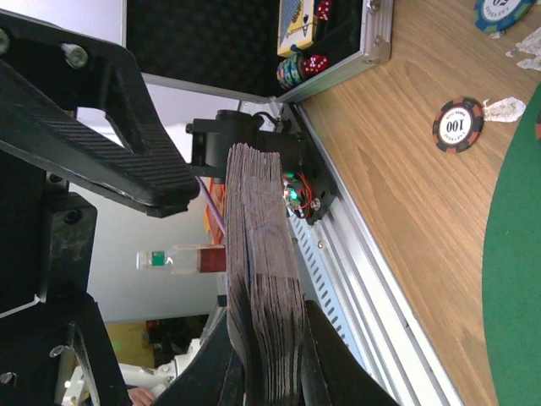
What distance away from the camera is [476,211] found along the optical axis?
22.7 centimetres

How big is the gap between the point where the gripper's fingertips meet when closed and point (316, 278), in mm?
337

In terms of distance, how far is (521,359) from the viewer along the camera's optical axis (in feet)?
0.649

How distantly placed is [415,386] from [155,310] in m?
1.170

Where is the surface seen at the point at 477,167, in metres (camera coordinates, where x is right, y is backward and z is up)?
(0.143, -0.228, 0.026)

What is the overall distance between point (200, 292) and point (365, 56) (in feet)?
3.829

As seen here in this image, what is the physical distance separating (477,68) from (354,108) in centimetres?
14.1

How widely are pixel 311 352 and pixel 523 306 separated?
199 mm

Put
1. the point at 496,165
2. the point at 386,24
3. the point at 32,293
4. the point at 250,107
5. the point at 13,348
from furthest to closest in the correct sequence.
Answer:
the point at 250,107 → the point at 386,24 → the point at 496,165 → the point at 32,293 → the point at 13,348

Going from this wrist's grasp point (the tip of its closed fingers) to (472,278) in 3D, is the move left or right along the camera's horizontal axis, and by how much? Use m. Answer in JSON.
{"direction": "right", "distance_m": 0.140}

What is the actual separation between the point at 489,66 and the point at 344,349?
23.9cm

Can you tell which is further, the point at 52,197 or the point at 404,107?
the point at 404,107

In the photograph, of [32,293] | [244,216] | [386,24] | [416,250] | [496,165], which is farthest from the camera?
[386,24]

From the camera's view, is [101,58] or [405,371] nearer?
[101,58]

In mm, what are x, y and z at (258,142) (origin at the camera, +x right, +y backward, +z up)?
(-17, -415, 77)

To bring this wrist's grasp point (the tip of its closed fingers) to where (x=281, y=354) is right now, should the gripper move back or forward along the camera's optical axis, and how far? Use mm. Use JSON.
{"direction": "back", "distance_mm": 27}

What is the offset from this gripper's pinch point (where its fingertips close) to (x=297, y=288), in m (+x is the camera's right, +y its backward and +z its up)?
(0.005, 0.019, 0.014)

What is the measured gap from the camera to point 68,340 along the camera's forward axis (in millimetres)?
150

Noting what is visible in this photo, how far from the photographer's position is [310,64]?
40.8 cm

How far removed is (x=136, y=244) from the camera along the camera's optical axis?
3.424 ft

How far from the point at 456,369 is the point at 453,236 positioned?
97mm

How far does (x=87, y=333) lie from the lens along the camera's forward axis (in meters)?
0.143

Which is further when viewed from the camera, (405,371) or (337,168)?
(337,168)

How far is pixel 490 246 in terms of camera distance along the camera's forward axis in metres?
0.216

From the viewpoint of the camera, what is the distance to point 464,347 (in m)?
0.233

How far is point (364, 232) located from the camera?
1.113ft

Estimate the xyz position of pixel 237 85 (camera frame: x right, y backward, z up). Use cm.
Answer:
(-4.8, -46.4, 16.6)
